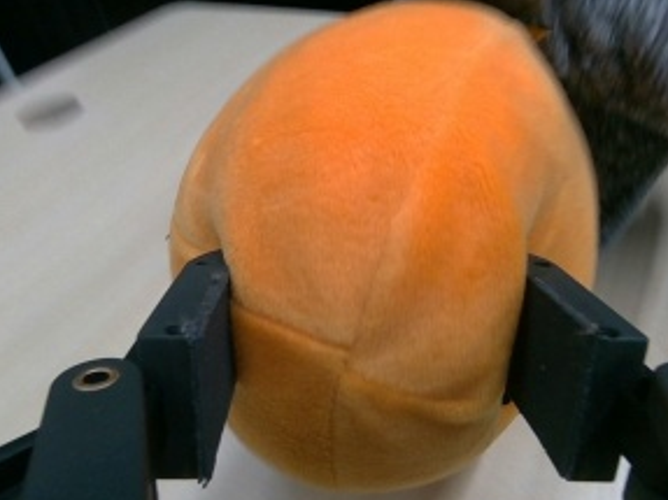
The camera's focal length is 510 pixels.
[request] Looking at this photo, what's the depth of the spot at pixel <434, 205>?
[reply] 8.2 cm
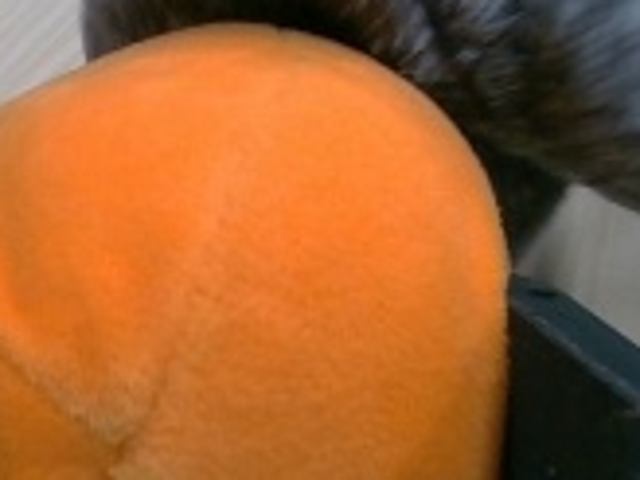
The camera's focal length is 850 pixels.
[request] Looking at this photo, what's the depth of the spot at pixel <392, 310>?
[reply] 8.8 cm
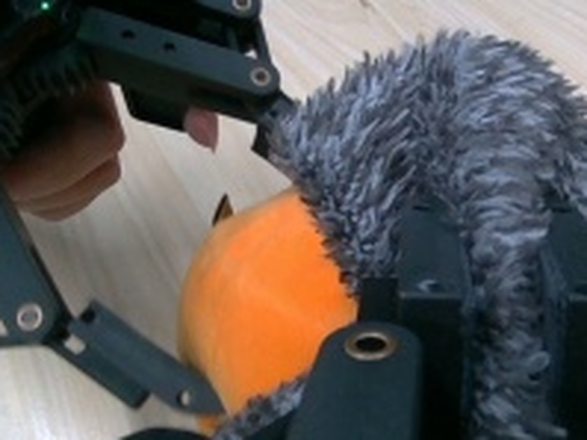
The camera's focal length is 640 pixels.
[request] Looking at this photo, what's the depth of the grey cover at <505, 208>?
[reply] 8.7 cm
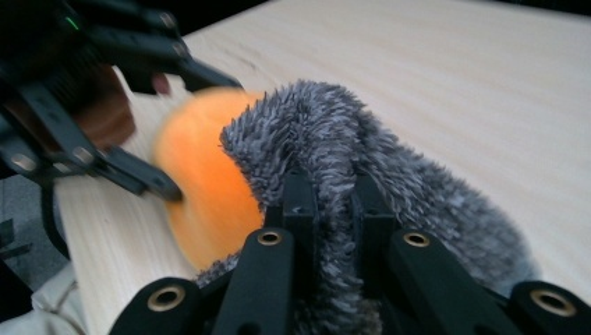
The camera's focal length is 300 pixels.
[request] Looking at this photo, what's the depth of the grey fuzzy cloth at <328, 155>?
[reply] 9.8 cm
